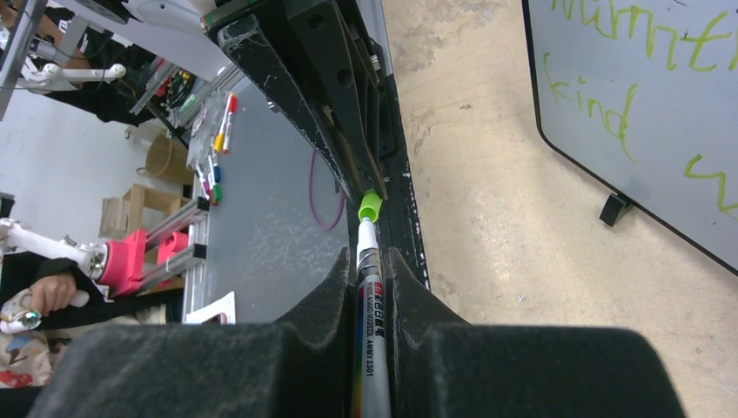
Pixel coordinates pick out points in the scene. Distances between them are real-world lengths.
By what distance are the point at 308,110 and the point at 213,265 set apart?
63.5 cm

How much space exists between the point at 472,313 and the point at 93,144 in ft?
9.540

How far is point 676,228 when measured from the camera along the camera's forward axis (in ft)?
0.911

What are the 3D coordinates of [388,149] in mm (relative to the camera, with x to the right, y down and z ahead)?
(17, -88, 515)

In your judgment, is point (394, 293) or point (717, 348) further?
point (717, 348)

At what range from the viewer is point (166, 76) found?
4.561 feet

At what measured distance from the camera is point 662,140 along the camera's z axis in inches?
9.10

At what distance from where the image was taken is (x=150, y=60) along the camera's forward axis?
1.537 metres

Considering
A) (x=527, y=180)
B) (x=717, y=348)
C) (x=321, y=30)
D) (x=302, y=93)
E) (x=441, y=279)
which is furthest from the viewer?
(x=441, y=279)

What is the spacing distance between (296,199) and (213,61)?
0.617 m

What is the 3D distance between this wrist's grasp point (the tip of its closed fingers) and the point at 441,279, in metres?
0.288

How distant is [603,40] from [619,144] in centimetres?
8.5

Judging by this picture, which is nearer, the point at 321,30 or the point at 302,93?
the point at 321,30

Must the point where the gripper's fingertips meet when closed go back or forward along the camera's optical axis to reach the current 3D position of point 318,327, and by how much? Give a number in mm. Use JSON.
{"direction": "back", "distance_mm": 69}

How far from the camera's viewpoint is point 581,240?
340 mm

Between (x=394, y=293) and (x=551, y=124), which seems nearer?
(x=394, y=293)

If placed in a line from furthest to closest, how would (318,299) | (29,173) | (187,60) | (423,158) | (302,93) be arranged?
1. (29,173)
2. (187,60)
3. (423,158)
4. (302,93)
5. (318,299)

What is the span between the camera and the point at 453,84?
0.477 metres

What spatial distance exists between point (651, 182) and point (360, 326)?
0.870 feet

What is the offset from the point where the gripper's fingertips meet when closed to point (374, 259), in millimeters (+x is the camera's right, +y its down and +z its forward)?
(1, -10, -10)

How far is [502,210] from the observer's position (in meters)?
0.395

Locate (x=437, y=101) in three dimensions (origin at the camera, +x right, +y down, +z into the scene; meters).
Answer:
(0.079, -0.146, 0.488)

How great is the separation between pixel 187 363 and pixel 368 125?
8.67 inches

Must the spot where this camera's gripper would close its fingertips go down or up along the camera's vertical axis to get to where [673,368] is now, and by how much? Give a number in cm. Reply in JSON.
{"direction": "down", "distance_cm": 8.9}

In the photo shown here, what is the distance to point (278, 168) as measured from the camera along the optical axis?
0.678m

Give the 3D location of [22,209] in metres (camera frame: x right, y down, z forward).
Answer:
(-1.963, -0.027, 2.073)

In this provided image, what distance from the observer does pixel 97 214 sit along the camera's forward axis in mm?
2330
